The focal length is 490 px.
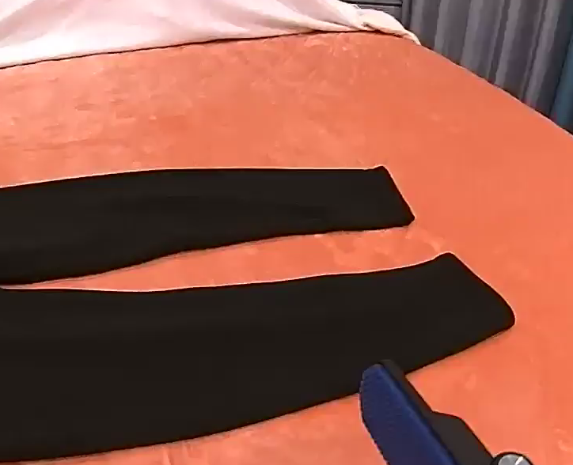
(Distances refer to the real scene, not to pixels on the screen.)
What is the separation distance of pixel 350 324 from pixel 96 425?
0.236 m

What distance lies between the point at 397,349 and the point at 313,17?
1.127 metres

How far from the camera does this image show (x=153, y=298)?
42.5cm

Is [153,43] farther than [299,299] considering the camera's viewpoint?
Yes

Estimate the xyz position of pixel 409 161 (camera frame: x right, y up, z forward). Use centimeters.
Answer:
(19.4, 10.6, 73.7)

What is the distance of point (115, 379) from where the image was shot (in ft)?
1.153

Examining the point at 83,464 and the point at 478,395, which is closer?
the point at 83,464

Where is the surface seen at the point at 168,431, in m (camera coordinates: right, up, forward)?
(-0.080, -0.146, 0.328)

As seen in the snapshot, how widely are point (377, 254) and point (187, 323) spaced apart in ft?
0.786

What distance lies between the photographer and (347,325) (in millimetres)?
438

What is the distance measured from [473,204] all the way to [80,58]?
0.875 m

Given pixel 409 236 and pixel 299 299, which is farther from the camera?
pixel 409 236

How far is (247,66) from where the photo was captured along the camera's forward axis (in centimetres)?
101.6

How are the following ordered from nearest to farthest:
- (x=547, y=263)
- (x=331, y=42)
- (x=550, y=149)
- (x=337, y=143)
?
(x=547, y=263) → (x=337, y=143) → (x=550, y=149) → (x=331, y=42)

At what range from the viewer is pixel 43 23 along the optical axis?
0.974 m

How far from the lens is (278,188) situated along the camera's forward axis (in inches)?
24.02

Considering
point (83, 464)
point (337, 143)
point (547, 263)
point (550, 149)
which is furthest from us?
point (550, 149)

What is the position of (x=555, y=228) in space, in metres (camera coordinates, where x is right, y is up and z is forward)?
(0.401, 0.005, 0.640)

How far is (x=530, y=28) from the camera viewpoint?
145.3 cm

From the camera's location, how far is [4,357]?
1.112ft

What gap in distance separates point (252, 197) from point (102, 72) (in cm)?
55.5

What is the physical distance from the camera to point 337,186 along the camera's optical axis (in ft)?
2.074

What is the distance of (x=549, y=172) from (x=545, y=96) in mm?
863
